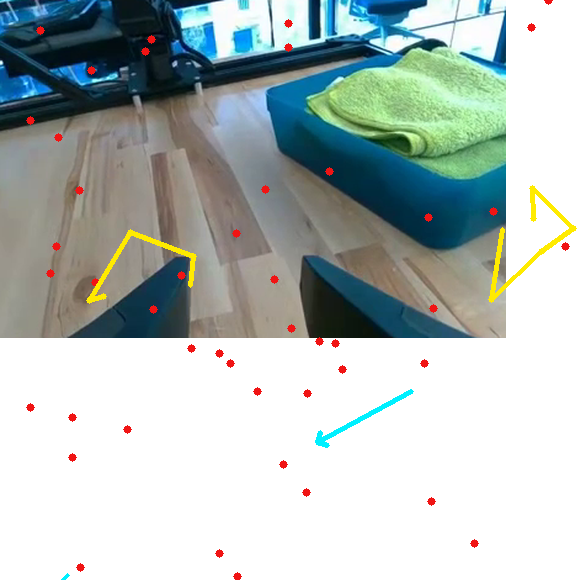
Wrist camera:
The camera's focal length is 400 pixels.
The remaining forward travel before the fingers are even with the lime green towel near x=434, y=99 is 0.264 metres.
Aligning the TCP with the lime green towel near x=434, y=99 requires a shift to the right.
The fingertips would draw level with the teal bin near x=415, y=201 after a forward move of 0.175 metres.
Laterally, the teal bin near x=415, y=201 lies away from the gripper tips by 0.136 metres right.
